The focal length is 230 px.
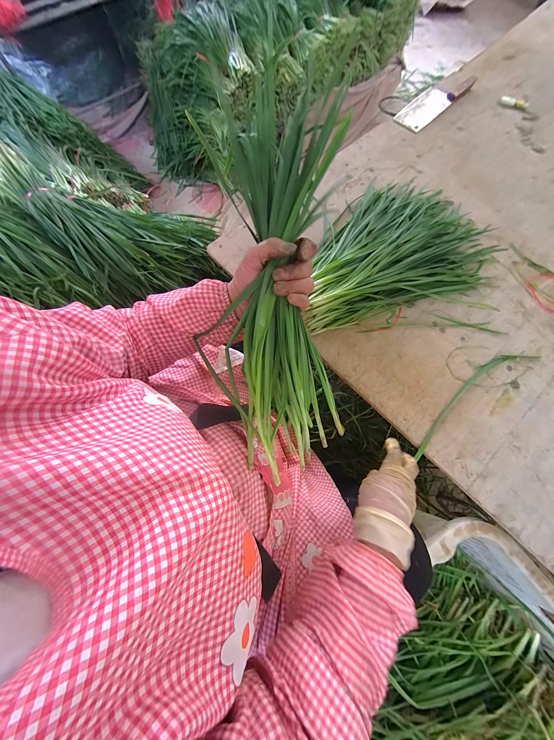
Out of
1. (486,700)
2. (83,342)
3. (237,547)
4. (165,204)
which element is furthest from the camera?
(165,204)

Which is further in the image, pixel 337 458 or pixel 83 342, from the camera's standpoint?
pixel 337 458

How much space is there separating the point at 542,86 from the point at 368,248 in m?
0.90

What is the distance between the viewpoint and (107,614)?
115 millimetres

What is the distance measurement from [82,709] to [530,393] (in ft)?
2.12

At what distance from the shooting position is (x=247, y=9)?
2.733 feet

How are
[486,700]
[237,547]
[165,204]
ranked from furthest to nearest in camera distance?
[165,204] > [486,700] > [237,547]

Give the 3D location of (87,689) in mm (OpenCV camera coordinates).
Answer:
(-81, 136, 100)

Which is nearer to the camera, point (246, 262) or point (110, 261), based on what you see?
point (246, 262)

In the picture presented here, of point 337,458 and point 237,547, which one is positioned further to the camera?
point 337,458

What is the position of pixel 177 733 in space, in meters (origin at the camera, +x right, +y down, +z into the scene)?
(-0.052, 0.189, 0.122)

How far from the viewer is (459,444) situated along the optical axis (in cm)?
40.9

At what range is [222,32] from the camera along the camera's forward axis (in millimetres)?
801

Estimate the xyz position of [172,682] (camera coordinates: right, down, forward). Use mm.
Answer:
(-65, 194, 146)

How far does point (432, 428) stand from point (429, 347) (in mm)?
159

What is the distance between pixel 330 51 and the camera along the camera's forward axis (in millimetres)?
923

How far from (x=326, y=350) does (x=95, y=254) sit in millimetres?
591

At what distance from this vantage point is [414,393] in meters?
0.44

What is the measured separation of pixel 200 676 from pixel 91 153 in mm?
1478

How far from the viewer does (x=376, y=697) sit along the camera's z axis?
0.21 metres

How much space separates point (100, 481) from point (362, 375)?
41.7 cm

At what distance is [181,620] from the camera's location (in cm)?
14.6

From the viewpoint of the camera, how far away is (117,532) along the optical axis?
149 millimetres
